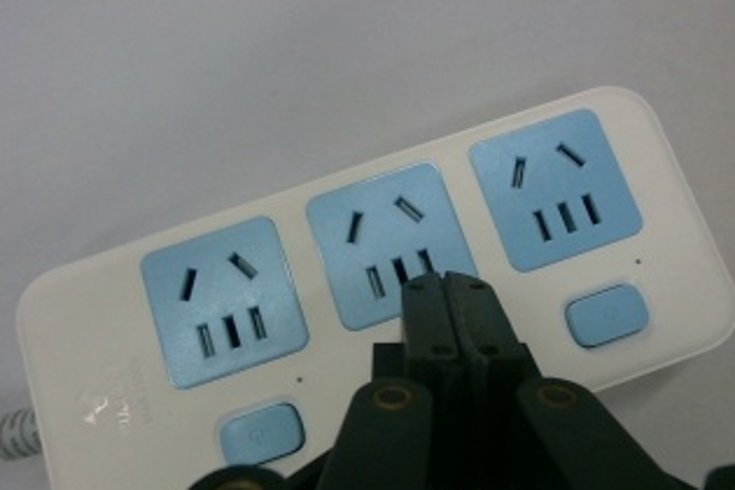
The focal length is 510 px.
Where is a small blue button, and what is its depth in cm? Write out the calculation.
Position in the image: (262, 430)
Edges: (222, 449), (301, 422)
Span in the image = √((301 - 222)² + (449 - 422)²) = 83 px
True span ≈ 1.9 cm
Distance = focal length · true span / span in the image = 510 · 1.9 / 83 = 11.7 cm
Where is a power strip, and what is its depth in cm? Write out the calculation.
Position in the image: (374, 316)
Edges: (39, 430), (693, 200)
Span in the image = √((693 - 39)² + (430 - 200)²) = 693 px
True span ≈ 16.5 cm
Distance = focal length · true span / span in the image = 510 · 16.5 / 693 = 12.1 cm
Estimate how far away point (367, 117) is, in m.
0.159
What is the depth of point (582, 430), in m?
0.063
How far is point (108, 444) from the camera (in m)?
0.116
